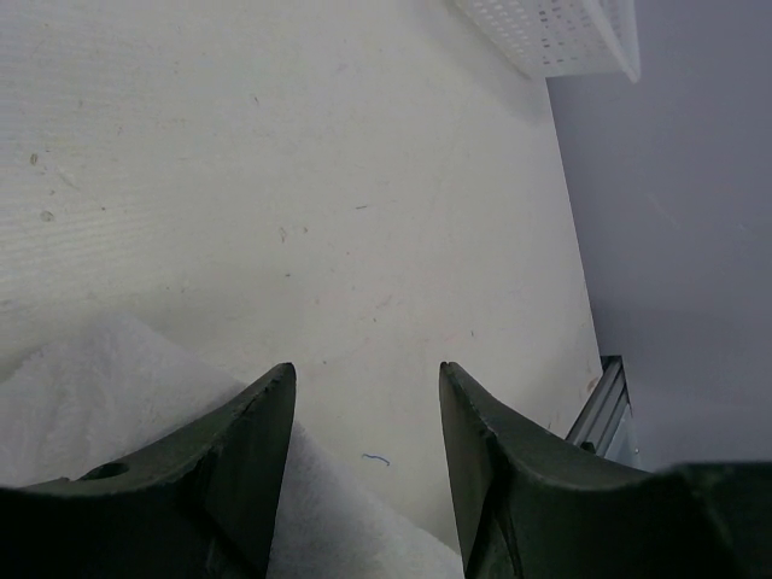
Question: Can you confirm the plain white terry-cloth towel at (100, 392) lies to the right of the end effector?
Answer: No.

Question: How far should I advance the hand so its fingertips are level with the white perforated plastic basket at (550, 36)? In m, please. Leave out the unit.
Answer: 0.356

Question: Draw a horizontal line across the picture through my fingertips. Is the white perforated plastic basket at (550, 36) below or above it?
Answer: Above.

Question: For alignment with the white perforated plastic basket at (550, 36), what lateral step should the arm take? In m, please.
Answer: right 0.148

